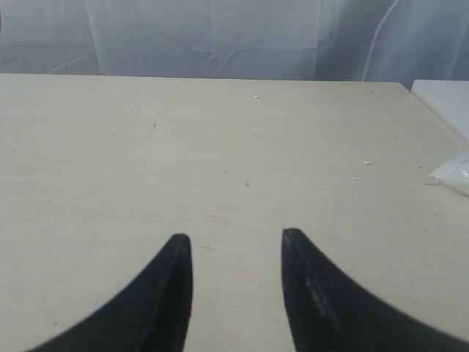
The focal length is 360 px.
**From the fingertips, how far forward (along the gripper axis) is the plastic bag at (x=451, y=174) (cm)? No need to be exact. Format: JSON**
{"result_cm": 24}

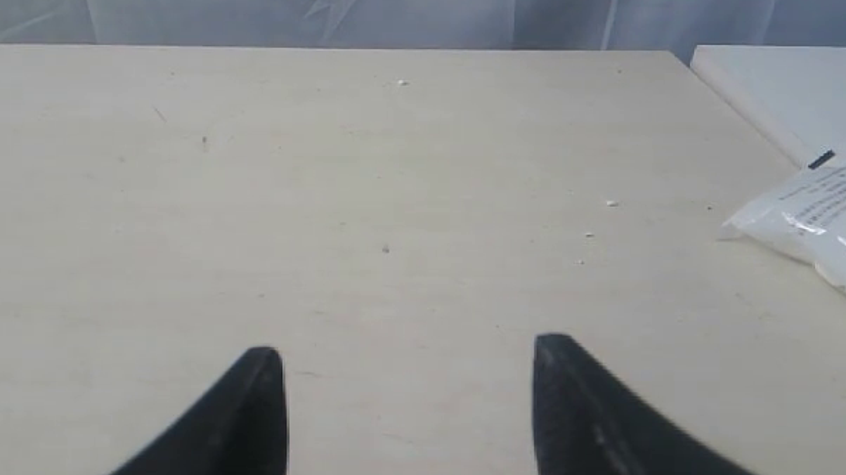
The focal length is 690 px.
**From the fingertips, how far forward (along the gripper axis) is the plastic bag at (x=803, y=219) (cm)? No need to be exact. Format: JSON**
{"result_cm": 25}

